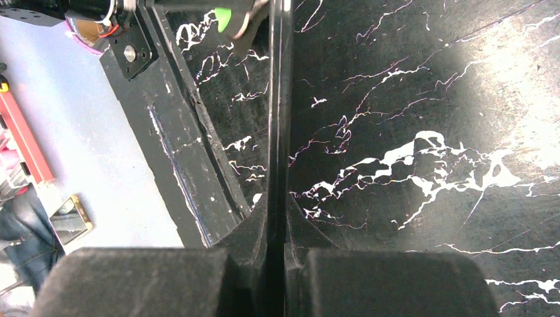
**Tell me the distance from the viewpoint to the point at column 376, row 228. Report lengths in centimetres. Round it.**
27 centimetres.

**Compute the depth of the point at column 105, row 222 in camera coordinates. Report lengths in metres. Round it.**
That's 0.54 metres.

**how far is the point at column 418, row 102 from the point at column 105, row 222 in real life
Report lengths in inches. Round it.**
Close to 22 inches.

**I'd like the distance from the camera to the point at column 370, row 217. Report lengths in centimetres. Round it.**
Roughly 27 centimetres from the viewpoint.

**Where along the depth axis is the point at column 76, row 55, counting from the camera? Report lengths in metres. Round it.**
Estimated at 0.44 metres.

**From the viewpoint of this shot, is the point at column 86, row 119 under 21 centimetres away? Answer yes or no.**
No

